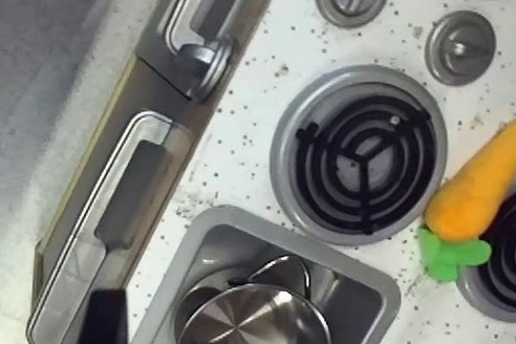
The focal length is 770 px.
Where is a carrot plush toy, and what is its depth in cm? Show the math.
Location: (465, 203)
Opposite edges: (437, 281), (500, 132)
Apparent size = √((500 − 437)² + (281 − 132)²) = 162 px
Real size ≈ 12.3 cm
Depth = focal length × real size / apparent size = 770 × 12.3 / 162 = 58.5 cm
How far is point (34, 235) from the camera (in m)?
1.162
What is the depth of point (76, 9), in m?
1.076
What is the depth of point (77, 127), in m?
1.126
